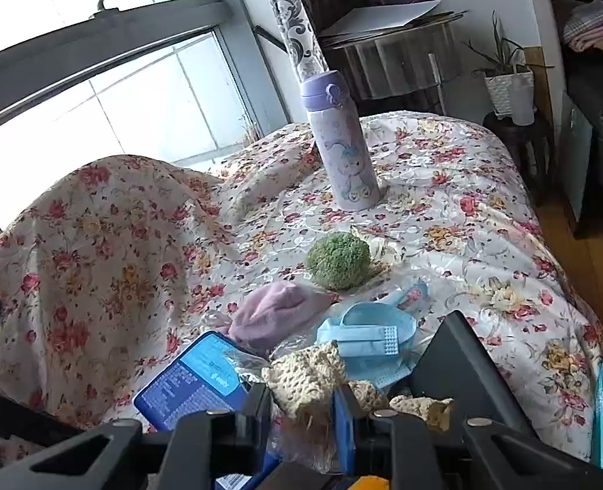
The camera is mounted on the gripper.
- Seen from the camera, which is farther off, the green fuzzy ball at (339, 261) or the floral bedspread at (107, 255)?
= floral bedspread
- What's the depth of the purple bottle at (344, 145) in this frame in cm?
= 53.5
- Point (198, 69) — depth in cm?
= 146.2
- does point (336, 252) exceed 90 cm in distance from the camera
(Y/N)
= N
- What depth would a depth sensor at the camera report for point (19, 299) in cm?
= 39.0
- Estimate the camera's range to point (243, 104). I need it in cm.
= 149.1
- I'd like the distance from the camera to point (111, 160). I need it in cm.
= 59.3
